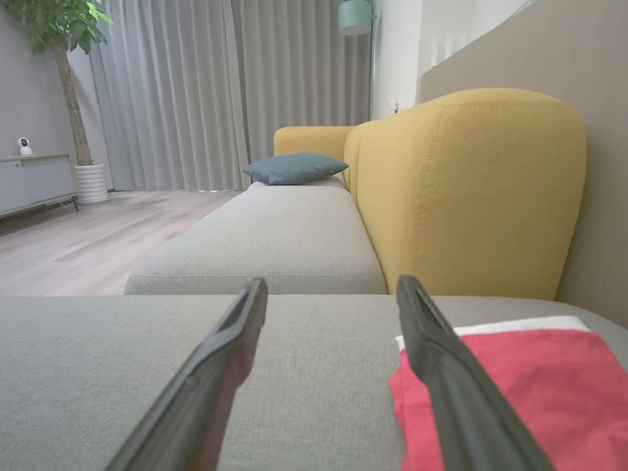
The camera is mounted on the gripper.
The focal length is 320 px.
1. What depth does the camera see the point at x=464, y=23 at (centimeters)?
about 163 cm
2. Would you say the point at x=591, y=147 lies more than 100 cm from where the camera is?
no
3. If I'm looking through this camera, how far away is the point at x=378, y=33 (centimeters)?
about 305 cm
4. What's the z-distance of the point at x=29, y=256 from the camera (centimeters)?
about 180 cm
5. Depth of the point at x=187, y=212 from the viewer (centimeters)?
about 280 cm
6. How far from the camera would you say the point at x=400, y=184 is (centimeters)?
about 63 cm
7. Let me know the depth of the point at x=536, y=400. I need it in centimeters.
about 19 cm
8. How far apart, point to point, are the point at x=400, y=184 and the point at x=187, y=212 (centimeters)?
about 250 cm
